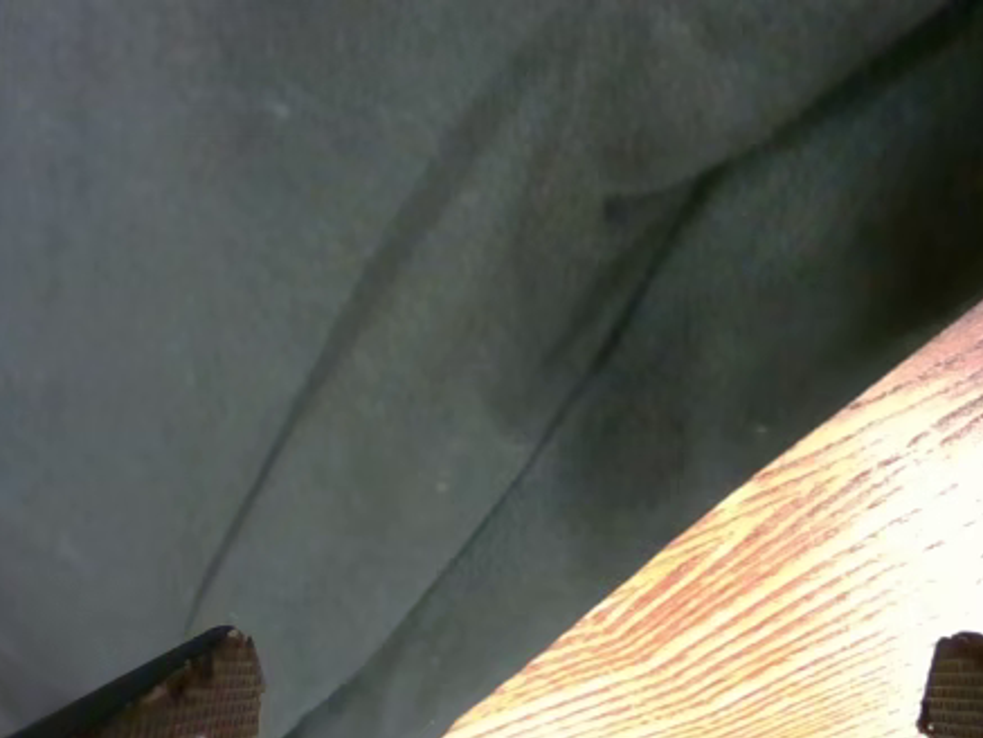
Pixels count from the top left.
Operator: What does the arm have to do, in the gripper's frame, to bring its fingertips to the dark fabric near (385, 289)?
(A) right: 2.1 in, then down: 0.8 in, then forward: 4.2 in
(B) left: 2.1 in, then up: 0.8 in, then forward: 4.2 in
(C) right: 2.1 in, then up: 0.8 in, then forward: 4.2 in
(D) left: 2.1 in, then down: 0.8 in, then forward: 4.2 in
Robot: (B)
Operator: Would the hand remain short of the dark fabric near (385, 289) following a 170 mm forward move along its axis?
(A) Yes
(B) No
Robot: (B)
